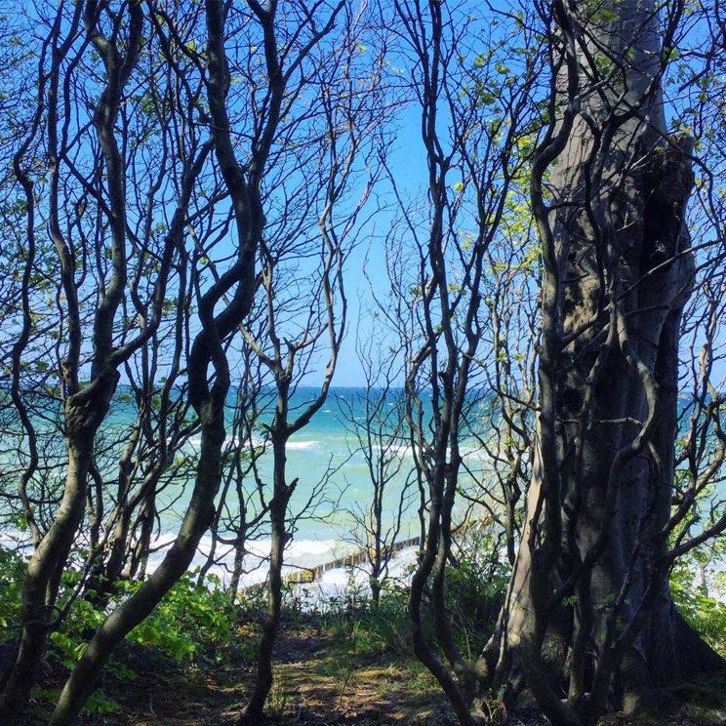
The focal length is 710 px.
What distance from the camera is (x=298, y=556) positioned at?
14078mm

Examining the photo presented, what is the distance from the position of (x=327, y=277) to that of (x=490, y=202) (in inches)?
61.7

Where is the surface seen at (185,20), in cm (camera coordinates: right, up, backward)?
(-89, 171, -355)

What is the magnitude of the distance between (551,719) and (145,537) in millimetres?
2757

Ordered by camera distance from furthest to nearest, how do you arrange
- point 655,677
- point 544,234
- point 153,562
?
1. point 153,562
2. point 655,677
3. point 544,234

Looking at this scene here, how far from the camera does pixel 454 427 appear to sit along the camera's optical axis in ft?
8.84

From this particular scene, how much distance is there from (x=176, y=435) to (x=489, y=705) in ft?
6.91

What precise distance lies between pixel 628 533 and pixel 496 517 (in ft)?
6.12

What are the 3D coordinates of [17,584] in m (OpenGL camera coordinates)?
(-1.47, -0.94, -3.01)

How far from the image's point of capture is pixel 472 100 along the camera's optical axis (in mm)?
3137

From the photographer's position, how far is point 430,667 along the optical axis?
2654 millimetres

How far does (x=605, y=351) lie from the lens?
98.6 inches

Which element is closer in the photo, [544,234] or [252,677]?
[544,234]

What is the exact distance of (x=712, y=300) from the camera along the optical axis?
3342 millimetres

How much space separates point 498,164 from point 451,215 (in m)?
0.30

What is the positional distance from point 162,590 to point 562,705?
1.48 meters

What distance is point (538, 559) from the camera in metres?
2.49

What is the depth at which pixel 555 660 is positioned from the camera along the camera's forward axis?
3578mm

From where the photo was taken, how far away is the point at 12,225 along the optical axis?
4.87m

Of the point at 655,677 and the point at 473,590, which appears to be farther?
the point at 473,590

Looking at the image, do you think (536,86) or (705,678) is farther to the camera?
(705,678)

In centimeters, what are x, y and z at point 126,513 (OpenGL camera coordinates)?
(-127, -81, -382)

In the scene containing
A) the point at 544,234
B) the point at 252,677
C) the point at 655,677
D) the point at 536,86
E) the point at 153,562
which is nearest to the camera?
the point at 544,234
